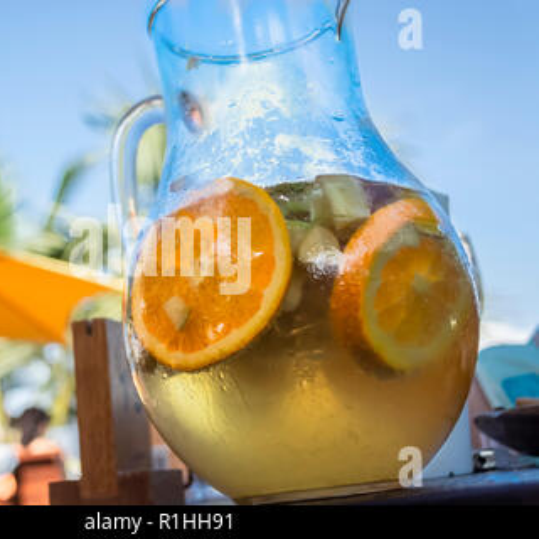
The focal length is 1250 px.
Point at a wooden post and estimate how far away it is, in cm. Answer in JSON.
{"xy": [112, 428], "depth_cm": 67.8}
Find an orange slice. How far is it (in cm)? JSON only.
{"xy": [219, 290], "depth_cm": 50.7}
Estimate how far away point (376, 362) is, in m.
0.486
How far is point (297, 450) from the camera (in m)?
0.489
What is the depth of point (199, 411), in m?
0.507
